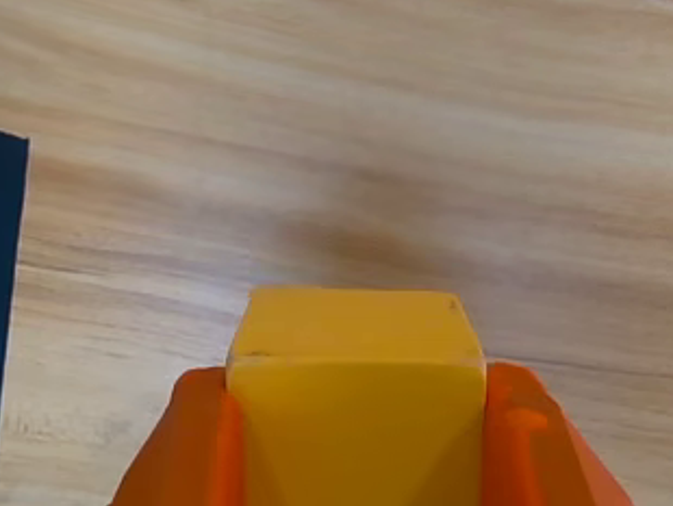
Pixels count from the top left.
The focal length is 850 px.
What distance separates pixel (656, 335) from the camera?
24.0cm

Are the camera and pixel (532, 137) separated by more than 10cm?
Yes

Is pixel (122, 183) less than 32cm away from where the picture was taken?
Yes

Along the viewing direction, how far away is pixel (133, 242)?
23.9cm

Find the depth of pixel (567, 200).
23.5cm

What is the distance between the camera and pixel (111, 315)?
24.2cm

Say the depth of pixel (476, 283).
23.8cm

